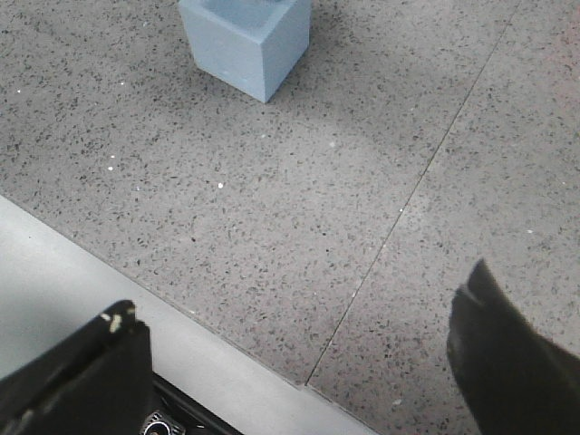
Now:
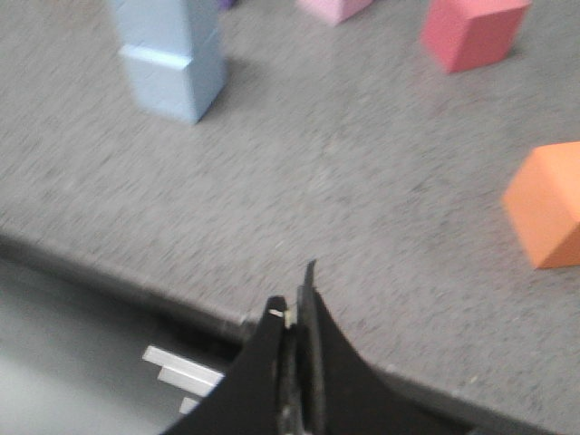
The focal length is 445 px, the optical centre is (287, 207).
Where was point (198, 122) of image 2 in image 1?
[268, 101]
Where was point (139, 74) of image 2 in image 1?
[201, 35]
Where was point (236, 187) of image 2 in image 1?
[308, 204]
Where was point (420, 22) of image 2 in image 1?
out of view
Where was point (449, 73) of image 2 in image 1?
out of view
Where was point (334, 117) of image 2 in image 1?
[445, 117]
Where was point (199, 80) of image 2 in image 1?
[278, 50]
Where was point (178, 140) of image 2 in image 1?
[241, 126]
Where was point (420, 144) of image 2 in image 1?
[554, 175]
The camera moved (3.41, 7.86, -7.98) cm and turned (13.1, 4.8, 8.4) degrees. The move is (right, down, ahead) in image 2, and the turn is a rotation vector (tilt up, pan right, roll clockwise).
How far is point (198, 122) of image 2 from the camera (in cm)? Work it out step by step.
Same point in image 1: (268, 101)
Lens distortion: small
With the camera's turn undone = (268, 101) rotated by (-13.1, -4.8, -8.4) degrees = (224, 210)
Parallax in y = 210 − 122 = 88 px
Pixels from centre = 210 − 207 = 3 px
Depth = (focal length × move down − pixels from centre × move ahead) ÷ parallax = (445 × 7.86 − 3 × (-7.98)) ÷ 88 = (3497.7 − (-23.94)) ÷ 88 = 3521.64 ÷ 88 = 40.0 cm
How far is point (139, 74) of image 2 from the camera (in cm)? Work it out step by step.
Same point in image 1: (201, 35)
Lens distortion: small
With the camera's turn undone = (201, 35) rotated by (-13.1, -4.8, -8.4) degrees = (151, 158)
Parallax in y = 158 − 74 = 84 px
Pixels from centre = 158 − 207 = -49 px
Depth = (focal length × move down − pixels from centre × move ahead) ÷ parallax = (445 × 7.86 − (-49) × (-7.98)) ÷ 84 = (3497.7 − 391.02) ÷ 84 = 3106.68 ÷ 84 = 37.0 cm
